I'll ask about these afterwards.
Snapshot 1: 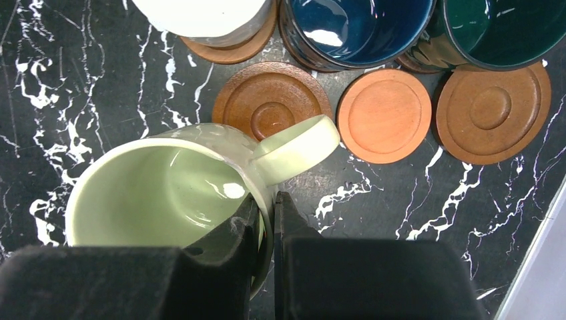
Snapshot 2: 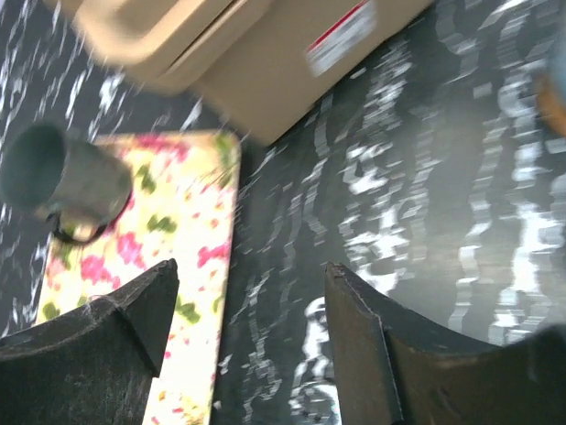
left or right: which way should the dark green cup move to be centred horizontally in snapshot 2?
right
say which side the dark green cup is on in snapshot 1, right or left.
right
